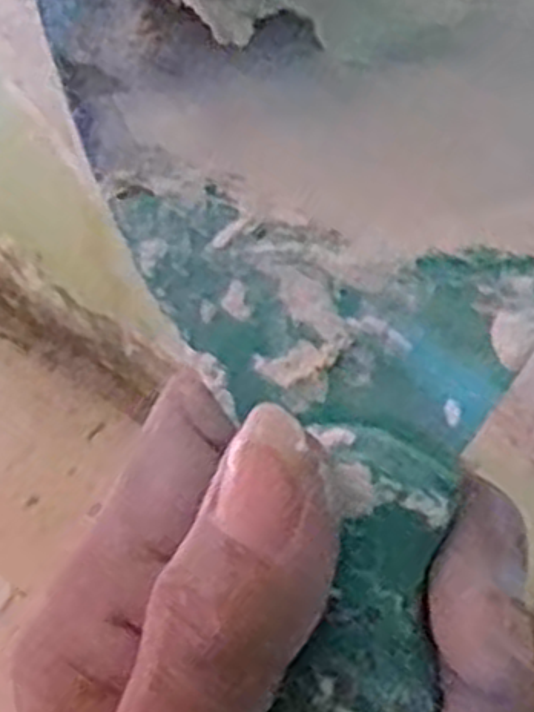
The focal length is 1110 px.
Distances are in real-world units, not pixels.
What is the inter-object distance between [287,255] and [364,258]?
11 mm

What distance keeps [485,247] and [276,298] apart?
3.1 centimetres

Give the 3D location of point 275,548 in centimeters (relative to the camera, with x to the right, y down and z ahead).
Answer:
(0.1, 2.6, 15.0)

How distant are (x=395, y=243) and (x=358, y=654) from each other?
6.0 cm

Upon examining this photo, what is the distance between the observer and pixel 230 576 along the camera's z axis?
150 mm

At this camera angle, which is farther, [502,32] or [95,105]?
[95,105]

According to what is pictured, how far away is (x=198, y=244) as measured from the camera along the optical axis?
0.166 meters

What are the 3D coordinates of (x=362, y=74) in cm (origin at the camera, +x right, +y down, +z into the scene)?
(1.3, -3.8, 15.0)

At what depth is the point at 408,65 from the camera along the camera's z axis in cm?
14.8

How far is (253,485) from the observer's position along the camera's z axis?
154 mm

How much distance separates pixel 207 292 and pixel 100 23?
0.137 feet

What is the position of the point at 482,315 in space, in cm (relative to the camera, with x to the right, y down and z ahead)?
(3.0, -0.6, 15.4)

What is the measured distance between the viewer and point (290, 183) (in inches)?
6.20

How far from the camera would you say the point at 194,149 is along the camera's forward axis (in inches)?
6.35

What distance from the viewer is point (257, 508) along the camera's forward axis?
0.153 meters

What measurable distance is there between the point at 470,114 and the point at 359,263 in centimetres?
2.6

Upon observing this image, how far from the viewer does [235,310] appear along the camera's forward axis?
0.166 m

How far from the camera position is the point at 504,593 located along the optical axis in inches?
6.30

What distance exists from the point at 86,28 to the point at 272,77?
0.099ft

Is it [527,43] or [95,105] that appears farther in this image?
[95,105]
